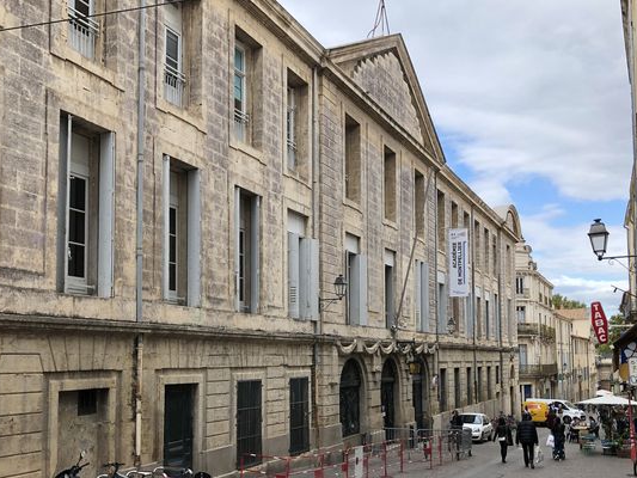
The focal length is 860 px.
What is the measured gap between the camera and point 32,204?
1240 cm

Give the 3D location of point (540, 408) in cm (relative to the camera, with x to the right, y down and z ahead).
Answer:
(1208, 919, 4697)

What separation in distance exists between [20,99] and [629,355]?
12.3 m

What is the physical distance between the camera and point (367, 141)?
1084 inches

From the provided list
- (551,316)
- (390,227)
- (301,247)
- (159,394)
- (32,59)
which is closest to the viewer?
(32,59)

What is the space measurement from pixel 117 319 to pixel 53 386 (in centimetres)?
186

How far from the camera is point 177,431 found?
16176 mm

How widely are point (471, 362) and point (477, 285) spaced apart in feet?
15.2

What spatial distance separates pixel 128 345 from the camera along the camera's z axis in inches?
568

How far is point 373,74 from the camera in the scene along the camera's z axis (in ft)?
92.9

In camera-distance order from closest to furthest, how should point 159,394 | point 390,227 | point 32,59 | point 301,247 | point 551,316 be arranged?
point 32,59 → point 159,394 → point 301,247 → point 390,227 → point 551,316

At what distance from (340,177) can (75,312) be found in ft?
42.1

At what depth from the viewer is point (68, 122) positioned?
13437 mm

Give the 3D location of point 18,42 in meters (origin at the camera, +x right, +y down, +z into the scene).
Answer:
(-4.27, -2.80, 12.25)

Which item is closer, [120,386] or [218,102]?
[120,386]

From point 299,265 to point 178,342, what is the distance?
6.83 m

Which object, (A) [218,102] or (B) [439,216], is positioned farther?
(B) [439,216]

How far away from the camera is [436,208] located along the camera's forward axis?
36460 millimetres

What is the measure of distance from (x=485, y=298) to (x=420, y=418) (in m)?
14.3

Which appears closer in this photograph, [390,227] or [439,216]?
[390,227]

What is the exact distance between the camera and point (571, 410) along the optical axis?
47.6 meters

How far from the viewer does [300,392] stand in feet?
71.5

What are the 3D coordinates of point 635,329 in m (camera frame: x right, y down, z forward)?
(5.85, 1.67, 15.98)
